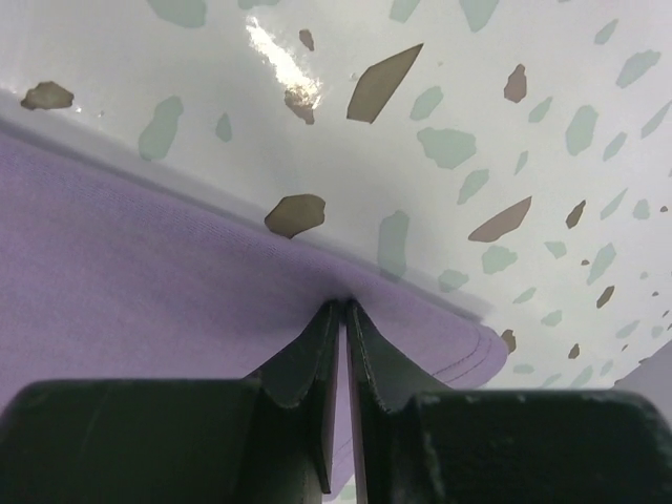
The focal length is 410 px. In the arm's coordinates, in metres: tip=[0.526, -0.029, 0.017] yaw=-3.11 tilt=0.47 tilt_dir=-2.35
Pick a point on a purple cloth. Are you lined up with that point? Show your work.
Purple cloth: at (127, 282)
Going straight down, the gripper lands at: (338, 304)
Gap right in the picture ≈ -0.064 m
Gap up in the picture ≈ 0.025 m
Picture right, in the arm's axes = (cos(yaw), sin(yaw)) = (cos(-3.11), sin(-3.11)) = (-1.000, -0.032)
Picture up, in the arm's axes = (-sin(yaw), cos(yaw)) = (0.032, -1.000)
Move = gap right × picture right + gap up × picture up = -0.064 × (-1.000, -0.032) + 0.025 × (0.032, -1.000) = (0.065, -0.023) m
Target = tip + move = (0.526, -0.029) + (0.065, -0.023) = (0.591, -0.052) m
Length of the move = √(0.065² + (-0.023)²) = 0.069 m
Lined up (within 0.02 m)? 0.069 ≥ 0.02, so no
